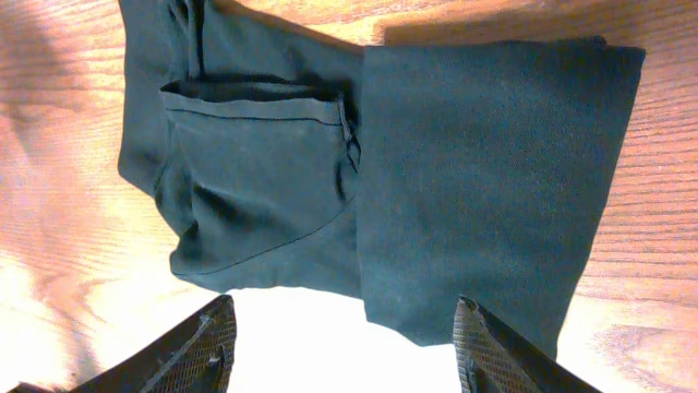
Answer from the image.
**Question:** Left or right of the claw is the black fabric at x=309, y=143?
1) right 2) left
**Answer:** 2) left

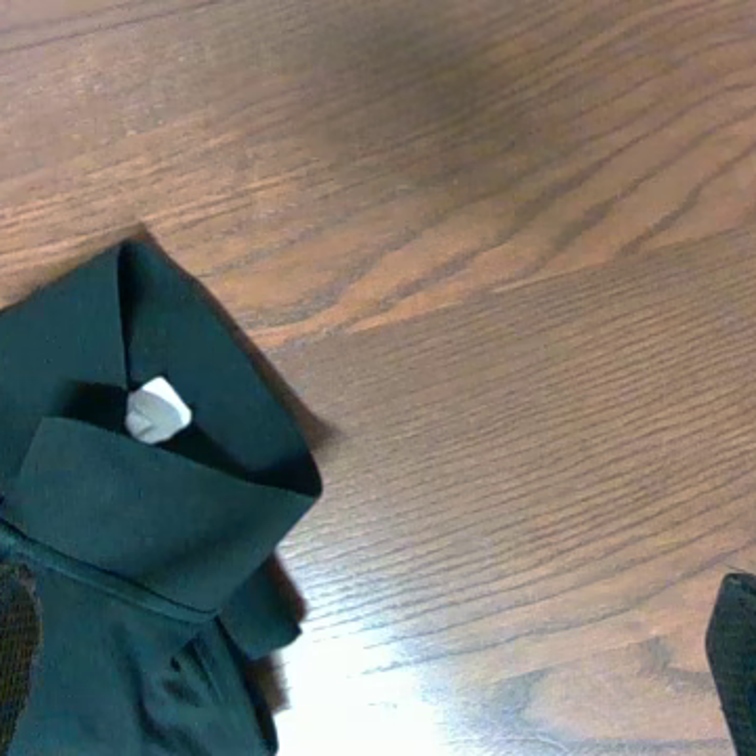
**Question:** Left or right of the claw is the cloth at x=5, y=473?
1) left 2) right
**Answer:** 1) left

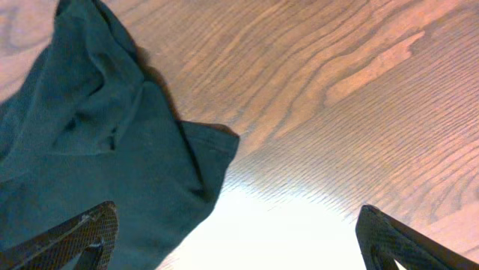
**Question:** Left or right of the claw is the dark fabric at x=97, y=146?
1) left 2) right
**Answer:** 1) left

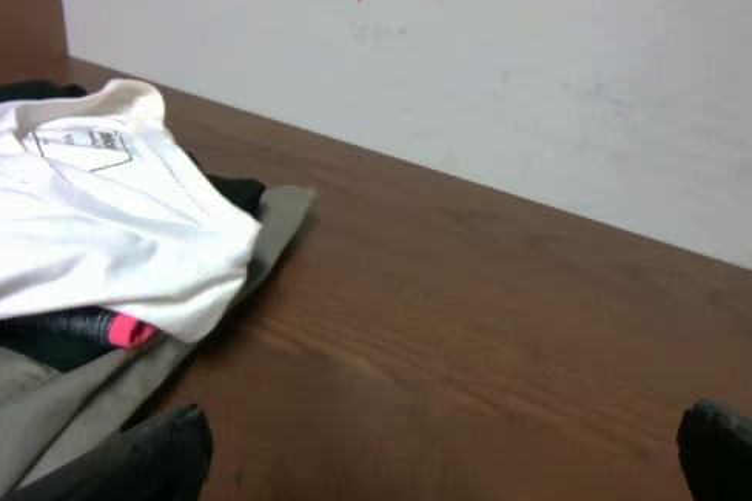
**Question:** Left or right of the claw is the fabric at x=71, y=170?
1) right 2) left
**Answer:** 2) left

